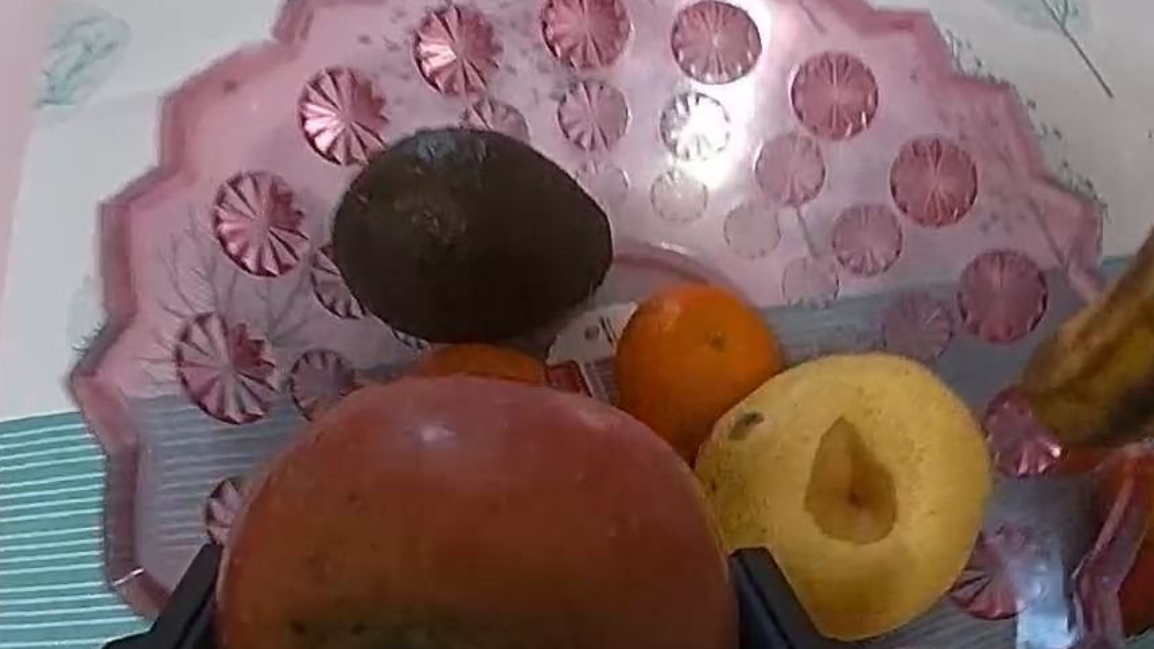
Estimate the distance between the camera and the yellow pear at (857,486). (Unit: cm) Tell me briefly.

16.4 centimeters.

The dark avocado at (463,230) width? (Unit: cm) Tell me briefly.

About 6.9 centimeters.

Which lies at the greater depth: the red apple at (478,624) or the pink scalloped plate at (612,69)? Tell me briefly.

The pink scalloped plate is further away.

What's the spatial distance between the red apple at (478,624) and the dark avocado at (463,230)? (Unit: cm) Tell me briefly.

The distance is about 13.1 centimeters.

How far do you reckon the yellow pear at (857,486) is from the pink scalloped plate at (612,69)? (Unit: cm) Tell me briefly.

roughly 15.7 centimeters

